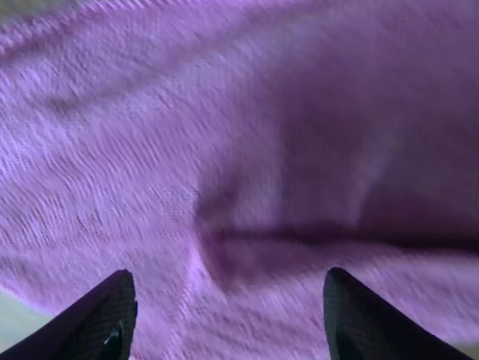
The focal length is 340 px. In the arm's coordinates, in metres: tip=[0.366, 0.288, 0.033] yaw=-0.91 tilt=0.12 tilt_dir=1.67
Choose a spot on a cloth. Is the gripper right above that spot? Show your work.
Cloth: at (224, 141)
Where the gripper would land: (236, 218)
Offset right in the image ≈ -0.005 m
Offset up in the image ≈ 0.033 m
Image right, in the arm's axes = (cos(yaw), sin(yaw)) = (cos(-0.91), sin(-0.91)) = (0.614, -0.790)
Image up, in the arm's axes = (-sin(yaw), cos(yaw)) = (0.790, 0.614)
Move = offset right · image right + offset up · image up = -0.005 · (0.614, -0.790) + 0.033 · (0.790, 0.614) = (0.023, 0.024) m
New position = tip + move = (0.366, 0.288) + (0.023, 0.024) = (0.389, 0.312) m
Distance to move = √(0.023² + 0.024²) = 0.033 m
Lined up (within 0.02 m)? 0.033 ≥ 0.02, so no
